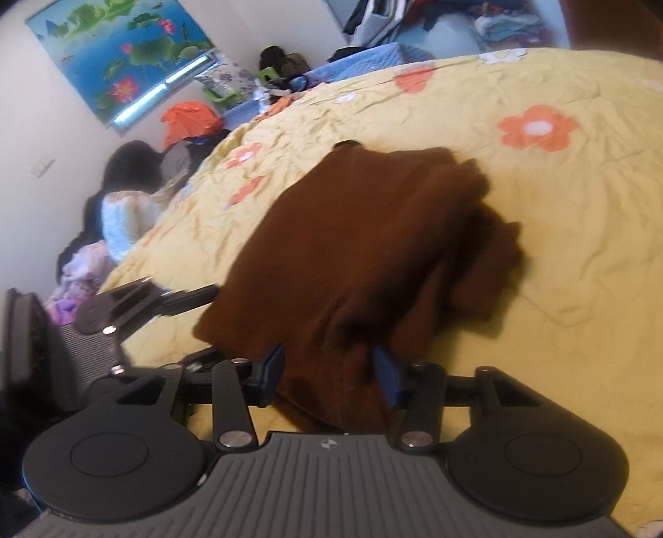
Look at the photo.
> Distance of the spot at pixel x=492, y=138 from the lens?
0.27 m
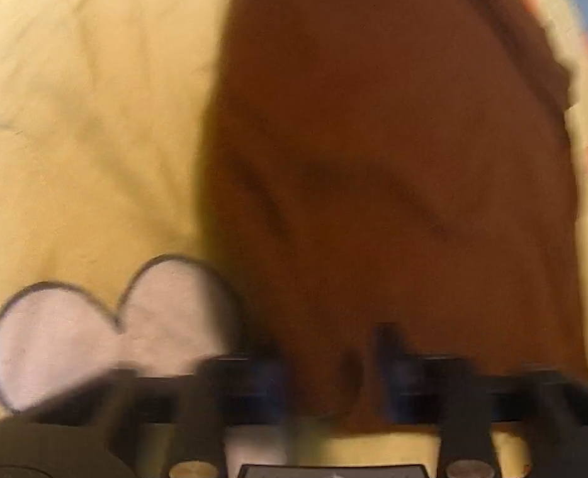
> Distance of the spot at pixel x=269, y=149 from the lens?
0.17 m
